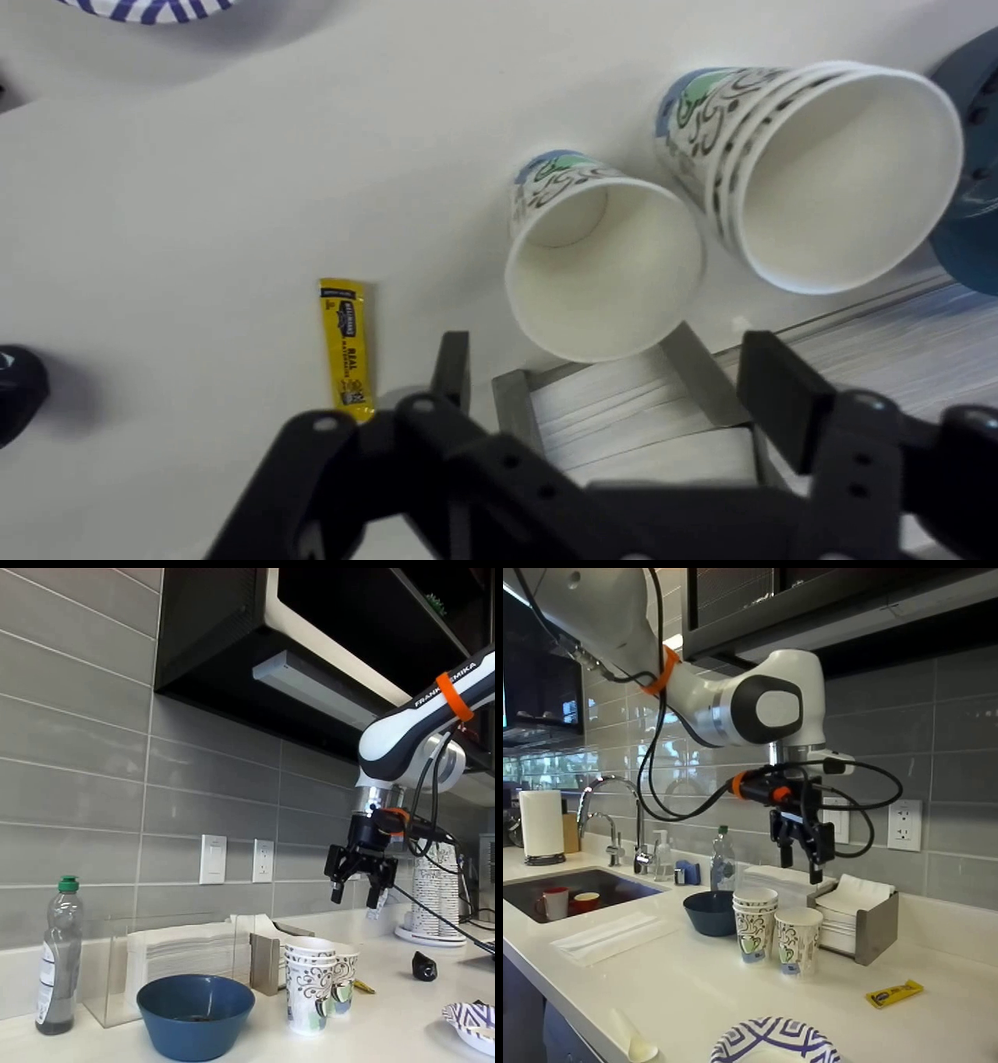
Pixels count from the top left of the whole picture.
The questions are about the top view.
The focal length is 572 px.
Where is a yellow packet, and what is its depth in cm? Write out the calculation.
Location: (347, 343)
Edges: (327, 352), (369, 348)
Apparent size = √((369 - 327)² + (352 - 348)²) = 42 px
True size ≈ 2.7 cm
Distance from the camera = focal length × true size / apparent size = 572 × 2.7 / 42 = 36.8 cm
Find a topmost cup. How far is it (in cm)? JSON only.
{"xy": [853, 182], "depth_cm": 24.7}
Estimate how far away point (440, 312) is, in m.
0.37
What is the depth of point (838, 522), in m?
0.08
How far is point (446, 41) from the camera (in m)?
0.29
